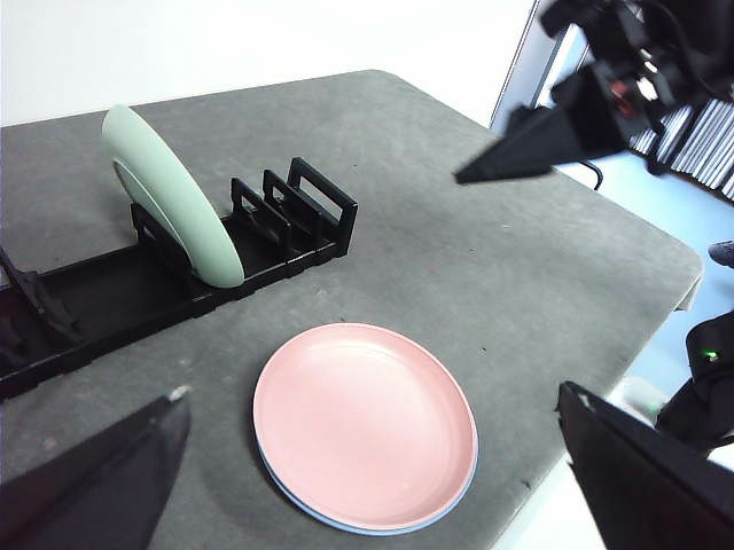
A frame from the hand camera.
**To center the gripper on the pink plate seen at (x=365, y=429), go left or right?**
Left, judging by the image.

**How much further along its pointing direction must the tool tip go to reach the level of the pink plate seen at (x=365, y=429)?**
Around 295 mm to go.

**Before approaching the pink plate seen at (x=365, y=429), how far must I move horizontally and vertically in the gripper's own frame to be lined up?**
Shift 11 mm left and 230 mm down.

